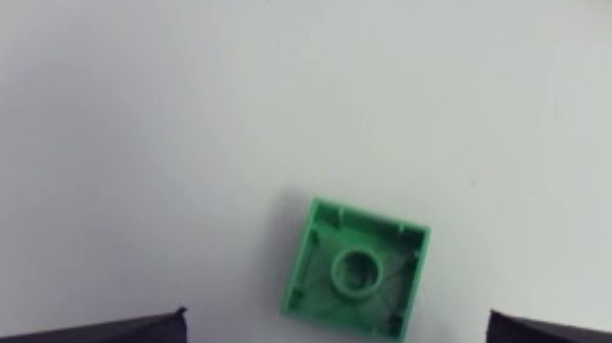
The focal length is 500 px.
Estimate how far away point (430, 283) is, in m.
0.14
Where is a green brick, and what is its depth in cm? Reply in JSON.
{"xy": [359, 257], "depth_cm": 12.8}
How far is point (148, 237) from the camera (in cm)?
14.8
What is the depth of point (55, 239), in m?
0.15
